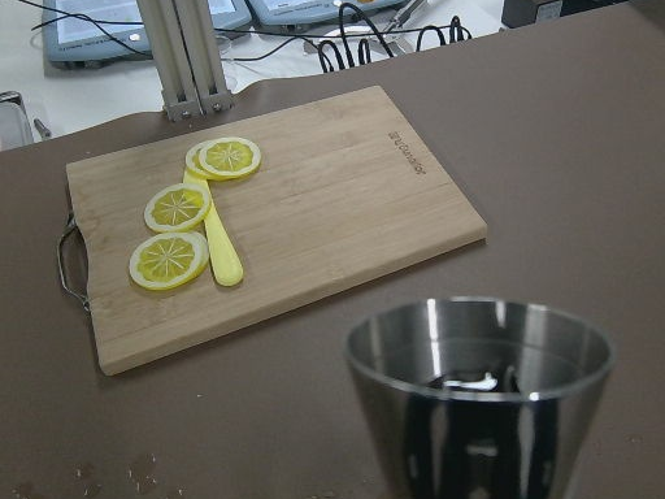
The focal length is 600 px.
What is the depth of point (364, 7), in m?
0.994
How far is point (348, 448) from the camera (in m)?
0.418
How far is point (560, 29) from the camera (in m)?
0.813
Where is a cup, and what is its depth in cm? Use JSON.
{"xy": [457, 412], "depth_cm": 22.6}
